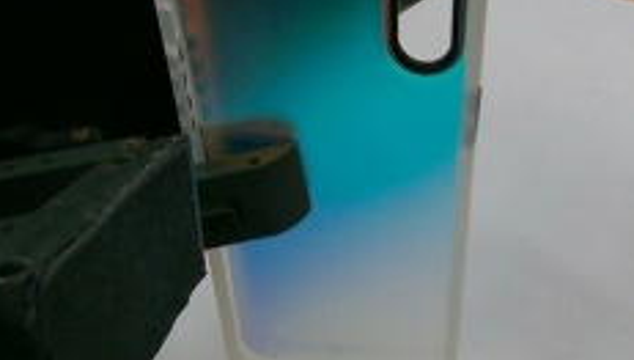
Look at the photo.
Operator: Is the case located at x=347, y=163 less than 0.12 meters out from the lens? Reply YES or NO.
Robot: NO
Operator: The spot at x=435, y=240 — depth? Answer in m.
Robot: roughly 0.166 meters
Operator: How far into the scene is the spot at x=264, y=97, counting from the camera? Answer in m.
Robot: roughly 0.154 meters
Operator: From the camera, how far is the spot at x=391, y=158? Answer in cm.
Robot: roughly 15.5 centimeters
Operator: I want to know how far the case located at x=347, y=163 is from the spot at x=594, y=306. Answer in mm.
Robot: roughly 162 millimeters
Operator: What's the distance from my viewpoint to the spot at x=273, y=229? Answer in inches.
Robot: roughly 6.5 inches
